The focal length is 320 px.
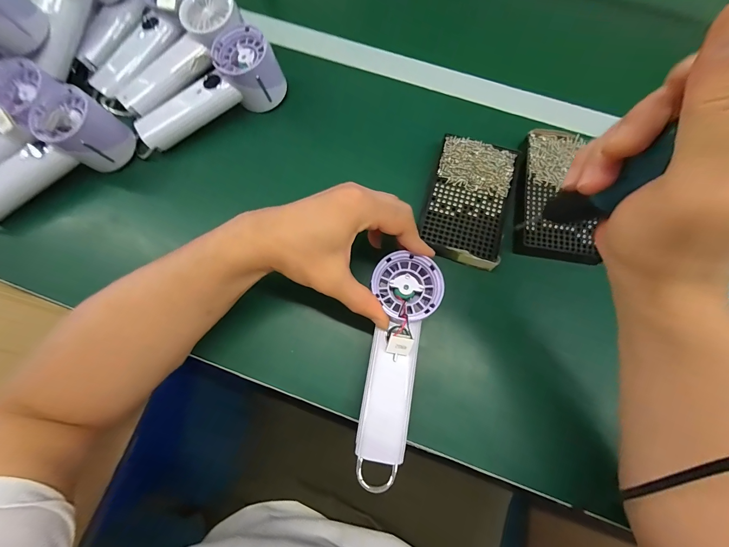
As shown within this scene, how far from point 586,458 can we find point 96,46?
69.6cm

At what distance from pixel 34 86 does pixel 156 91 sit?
0.112m

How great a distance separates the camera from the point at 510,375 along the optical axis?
0.343 meters

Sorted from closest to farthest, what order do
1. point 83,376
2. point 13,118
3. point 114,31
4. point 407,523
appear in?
point 83,376
point 13,118
point 114,31
point 407,523

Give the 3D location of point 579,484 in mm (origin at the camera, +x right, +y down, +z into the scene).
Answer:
(194, 191, 285)

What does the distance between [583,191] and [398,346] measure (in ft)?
0.549

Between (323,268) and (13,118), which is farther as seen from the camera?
(13,118)

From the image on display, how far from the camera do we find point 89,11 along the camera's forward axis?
14.57 inches

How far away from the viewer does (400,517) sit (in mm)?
480

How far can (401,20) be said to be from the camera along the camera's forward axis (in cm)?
72.5

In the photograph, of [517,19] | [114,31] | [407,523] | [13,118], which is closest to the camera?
[13,118]

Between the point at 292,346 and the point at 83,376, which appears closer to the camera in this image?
the point at 83,376

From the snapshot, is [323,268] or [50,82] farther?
[50,82]

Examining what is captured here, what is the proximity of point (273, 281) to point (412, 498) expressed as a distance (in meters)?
0.401

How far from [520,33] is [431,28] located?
0.190 meters

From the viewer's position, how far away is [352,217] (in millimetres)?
239

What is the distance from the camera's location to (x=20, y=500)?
0.201 meters

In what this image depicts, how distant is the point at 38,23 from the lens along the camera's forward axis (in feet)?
1.133

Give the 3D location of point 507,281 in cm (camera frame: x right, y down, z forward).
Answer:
(16.2, 0.9, 35.9)

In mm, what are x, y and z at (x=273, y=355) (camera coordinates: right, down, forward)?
(-114, 102, 396)

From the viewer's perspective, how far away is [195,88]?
1.164ft

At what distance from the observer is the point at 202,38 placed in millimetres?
355

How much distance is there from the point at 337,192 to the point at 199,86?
9.66 inches
